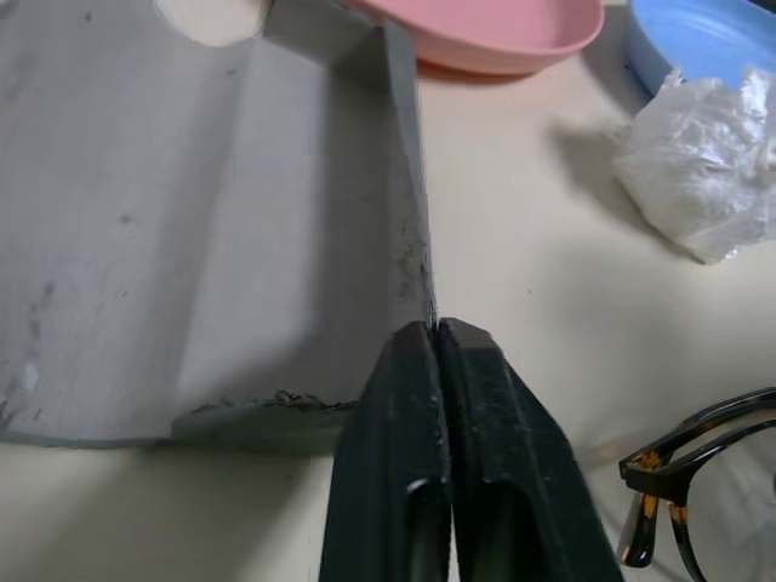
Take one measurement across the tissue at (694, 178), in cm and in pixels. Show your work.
True span: about 6.9 cm
Opposite edges: (694, 80), (694, 255)
Span in the image = 255 - 80 = 175 px
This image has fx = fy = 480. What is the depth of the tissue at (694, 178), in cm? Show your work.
Distance = focal length * true span / span in the image = 480 * 6.9 / 175 = 18.9 cm
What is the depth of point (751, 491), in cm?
14.3
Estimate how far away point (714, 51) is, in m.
0.315
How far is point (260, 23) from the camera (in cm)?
18.5
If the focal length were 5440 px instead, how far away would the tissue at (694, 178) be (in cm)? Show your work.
Distance = focal length * true span / span in the image = 5440 * 6.9 / 175 = 214.5 cm
